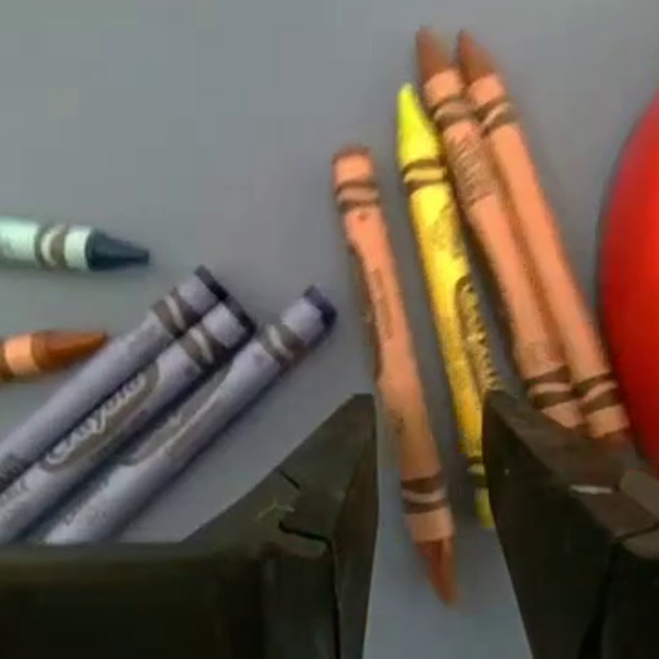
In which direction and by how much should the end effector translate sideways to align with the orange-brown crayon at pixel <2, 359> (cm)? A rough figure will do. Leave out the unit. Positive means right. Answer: -8
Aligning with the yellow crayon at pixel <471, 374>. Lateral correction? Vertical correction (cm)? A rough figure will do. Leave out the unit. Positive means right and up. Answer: +1, +1
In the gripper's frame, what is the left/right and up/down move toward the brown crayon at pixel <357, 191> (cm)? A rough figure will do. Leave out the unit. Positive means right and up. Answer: -1, +4
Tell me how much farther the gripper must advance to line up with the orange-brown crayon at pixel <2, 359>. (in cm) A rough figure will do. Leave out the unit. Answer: 1
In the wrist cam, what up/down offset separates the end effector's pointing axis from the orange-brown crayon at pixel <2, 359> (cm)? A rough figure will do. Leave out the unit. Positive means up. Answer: +1
